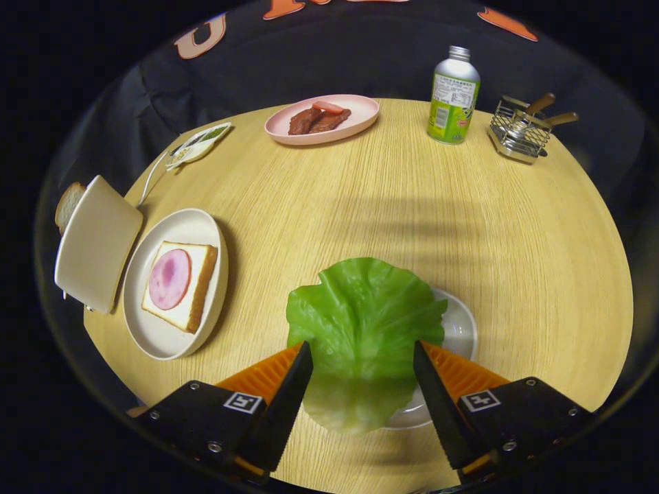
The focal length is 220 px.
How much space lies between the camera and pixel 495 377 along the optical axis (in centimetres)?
6.8

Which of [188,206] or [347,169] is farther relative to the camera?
[188,206]

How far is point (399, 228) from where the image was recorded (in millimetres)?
218

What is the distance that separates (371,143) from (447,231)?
0.194m

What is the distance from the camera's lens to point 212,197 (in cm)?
31.0

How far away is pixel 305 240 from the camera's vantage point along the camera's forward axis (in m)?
0.233

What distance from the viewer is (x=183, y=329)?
0.609 ft

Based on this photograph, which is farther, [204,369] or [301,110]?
[301,110]

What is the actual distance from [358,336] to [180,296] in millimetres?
197

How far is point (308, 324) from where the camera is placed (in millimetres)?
148

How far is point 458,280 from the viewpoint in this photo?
0.584 ft

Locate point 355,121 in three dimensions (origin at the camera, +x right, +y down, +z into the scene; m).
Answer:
(0.035, -0.249, 0.332)

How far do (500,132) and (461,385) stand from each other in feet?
1.221

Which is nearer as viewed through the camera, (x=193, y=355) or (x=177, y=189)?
(x=193, y=355)

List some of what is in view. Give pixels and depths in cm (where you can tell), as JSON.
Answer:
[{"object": "round pale wooden table", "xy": [467, 206], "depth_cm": 21.5}, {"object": "cream toaster", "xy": [98, 241]}, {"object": "bread slice", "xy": [66, 204]}, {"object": "small white tray", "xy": [460, 328], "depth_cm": 15.1}, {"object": "white round plate", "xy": [159, 328]}]

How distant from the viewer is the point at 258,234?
0.823ft

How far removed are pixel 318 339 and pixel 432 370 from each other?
78 millimetres

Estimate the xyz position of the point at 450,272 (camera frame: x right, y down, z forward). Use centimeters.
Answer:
(11.0, 2.6, 18.3)
